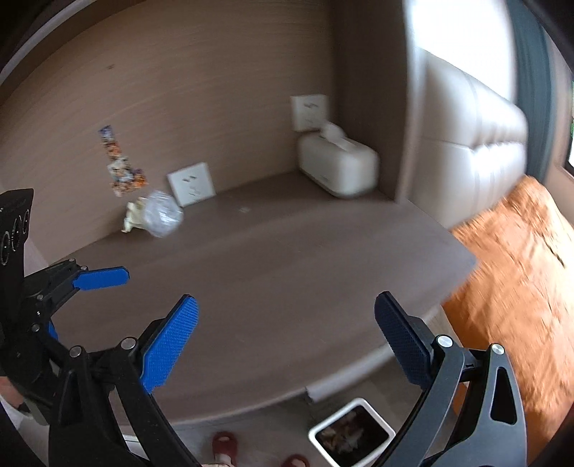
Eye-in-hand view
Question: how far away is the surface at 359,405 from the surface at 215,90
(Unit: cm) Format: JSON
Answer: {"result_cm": 88.7}

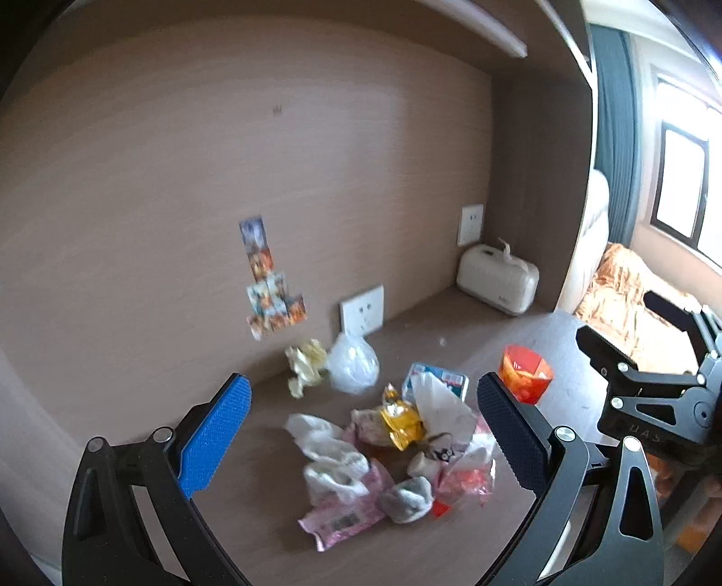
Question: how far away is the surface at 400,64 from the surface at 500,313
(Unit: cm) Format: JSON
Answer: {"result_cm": 49.0}

